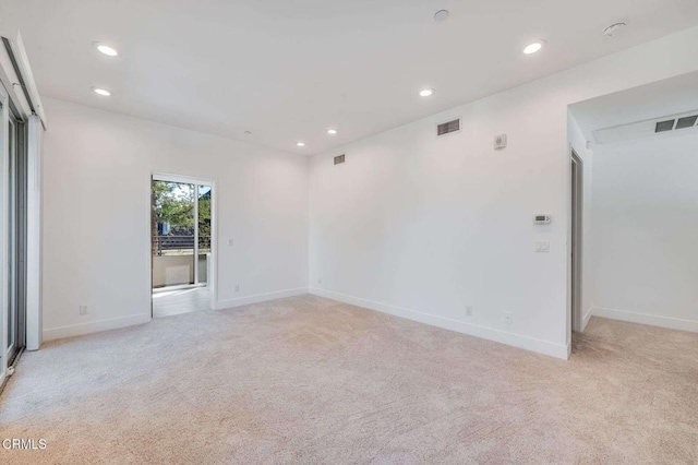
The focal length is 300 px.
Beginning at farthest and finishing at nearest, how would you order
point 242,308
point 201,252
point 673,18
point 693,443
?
point 201,252 → point 242,308 → point 673,18 → point 693,443

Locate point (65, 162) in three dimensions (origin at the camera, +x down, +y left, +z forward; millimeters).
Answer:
(-863, 3471, 3631)

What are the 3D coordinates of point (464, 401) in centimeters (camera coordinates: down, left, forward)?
(128, -87, 225)

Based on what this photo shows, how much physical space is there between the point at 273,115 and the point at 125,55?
1696mm

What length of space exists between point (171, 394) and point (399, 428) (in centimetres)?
178

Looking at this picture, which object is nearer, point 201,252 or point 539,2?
point 539,2

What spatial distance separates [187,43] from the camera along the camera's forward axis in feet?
8.22

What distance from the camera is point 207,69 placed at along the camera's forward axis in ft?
9.56

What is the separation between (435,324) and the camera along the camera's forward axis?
402 centimetres

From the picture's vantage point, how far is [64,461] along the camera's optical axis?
1640mm

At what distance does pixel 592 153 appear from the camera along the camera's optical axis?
451 cm

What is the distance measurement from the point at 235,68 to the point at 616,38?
11.0 ft

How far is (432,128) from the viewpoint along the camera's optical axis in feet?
13.4

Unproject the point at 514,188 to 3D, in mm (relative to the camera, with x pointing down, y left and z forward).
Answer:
(-497, -1857, 3328)

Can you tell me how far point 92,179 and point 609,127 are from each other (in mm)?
6463

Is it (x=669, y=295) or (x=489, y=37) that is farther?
(x=669, y=295)

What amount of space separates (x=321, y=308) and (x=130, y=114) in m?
3.94

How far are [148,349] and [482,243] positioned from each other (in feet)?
13.1

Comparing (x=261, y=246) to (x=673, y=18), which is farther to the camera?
(x=261, y=246)

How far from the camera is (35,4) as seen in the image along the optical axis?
207 centimetres

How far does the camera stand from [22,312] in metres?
3.18

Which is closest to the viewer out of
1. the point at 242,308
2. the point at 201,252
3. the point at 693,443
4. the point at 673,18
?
the point at 693,443

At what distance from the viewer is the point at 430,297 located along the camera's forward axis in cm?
411
